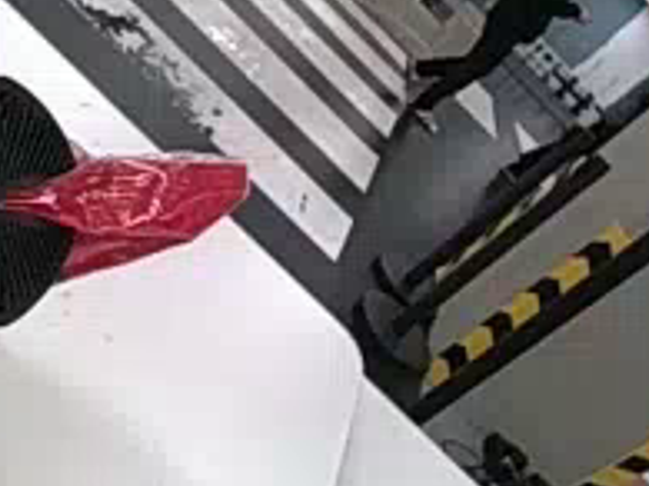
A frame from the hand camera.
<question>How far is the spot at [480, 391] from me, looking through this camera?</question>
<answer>8.2 ft</answer>
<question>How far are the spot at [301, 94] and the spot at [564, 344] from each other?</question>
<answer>5.8 ft</answer>
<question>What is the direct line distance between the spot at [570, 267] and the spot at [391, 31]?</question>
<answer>15.0 ft</answer>
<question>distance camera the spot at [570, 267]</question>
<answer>7.4 ft</answer>
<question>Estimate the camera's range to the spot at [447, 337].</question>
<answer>8.3 ft</answer>
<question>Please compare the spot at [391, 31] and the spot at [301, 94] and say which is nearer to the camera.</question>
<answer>the spot at [301, 94]</answer>
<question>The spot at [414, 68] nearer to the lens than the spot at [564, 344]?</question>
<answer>no</answer>
